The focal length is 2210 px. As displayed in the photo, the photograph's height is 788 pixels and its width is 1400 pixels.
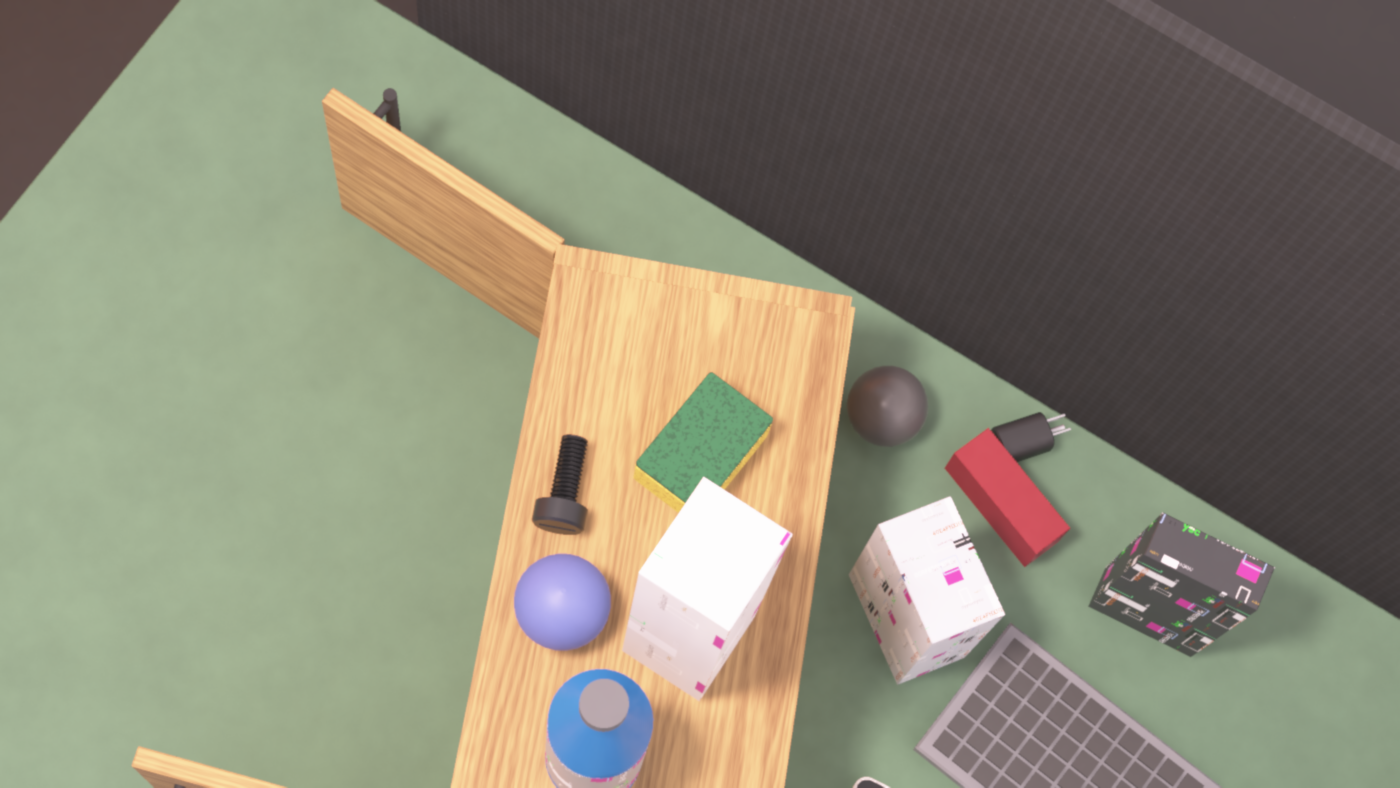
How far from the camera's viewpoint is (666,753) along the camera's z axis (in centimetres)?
152.6

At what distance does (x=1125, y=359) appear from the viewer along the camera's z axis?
2.271 meters

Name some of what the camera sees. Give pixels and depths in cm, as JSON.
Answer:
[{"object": "block", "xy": [1006, 497], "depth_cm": 177.5}, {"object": "plug", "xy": [1028, 435], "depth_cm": 180.9}]

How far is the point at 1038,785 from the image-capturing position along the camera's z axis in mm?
1732

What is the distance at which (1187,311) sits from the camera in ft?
6.926

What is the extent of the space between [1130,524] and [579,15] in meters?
0.847

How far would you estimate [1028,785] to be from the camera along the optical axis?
1731 mm

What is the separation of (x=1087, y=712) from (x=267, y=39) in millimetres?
892

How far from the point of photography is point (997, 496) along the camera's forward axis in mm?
1775

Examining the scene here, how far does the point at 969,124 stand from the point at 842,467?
15.89 inches

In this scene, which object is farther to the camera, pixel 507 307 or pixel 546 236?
pixel 507 307

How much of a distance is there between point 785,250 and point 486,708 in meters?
0.535

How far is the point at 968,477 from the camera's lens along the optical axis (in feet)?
5.873

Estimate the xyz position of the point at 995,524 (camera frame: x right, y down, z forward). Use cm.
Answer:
(24.1, 10.6, 180.2)

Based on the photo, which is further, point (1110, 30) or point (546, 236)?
point (1110, 30)

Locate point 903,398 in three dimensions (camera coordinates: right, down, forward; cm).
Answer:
(16.3, 0.4, 177.3)

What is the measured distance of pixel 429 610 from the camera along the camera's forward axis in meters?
1.755

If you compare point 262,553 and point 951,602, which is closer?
point 951,602
